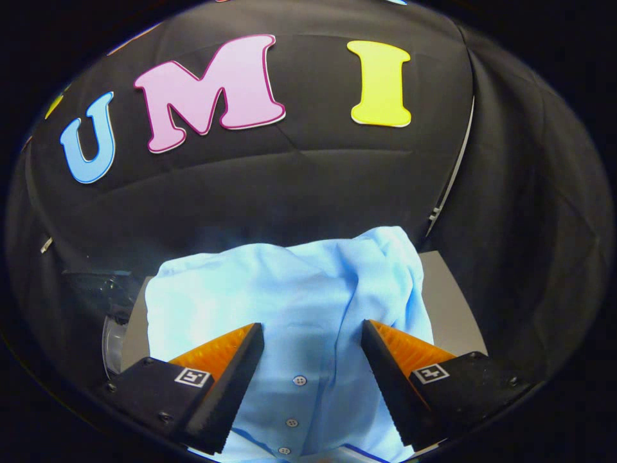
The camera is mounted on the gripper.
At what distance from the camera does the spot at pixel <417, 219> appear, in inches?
26.5 in
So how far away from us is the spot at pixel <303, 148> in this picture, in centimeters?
45.1 cm
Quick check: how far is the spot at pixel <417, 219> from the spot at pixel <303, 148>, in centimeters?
48.5 cm
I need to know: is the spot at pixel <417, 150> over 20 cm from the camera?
yep
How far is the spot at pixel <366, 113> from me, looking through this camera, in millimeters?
395 mm
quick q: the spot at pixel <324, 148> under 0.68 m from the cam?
yep
